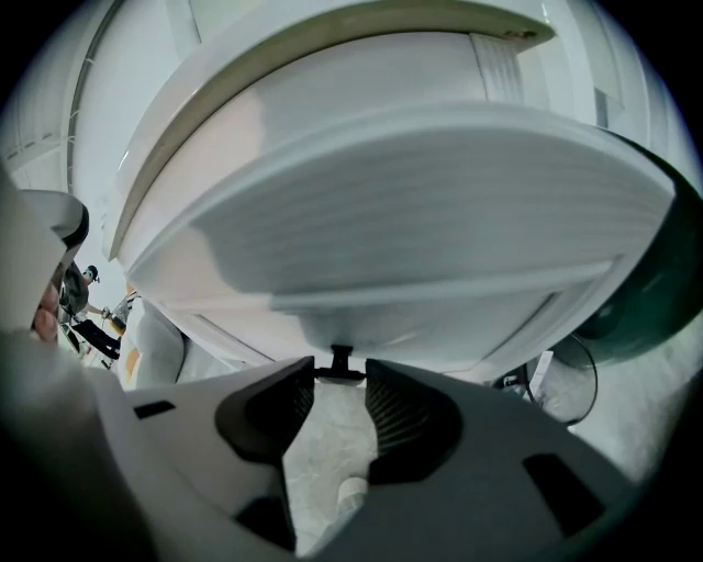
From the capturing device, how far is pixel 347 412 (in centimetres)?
50.8

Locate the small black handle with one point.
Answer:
(338, 366)
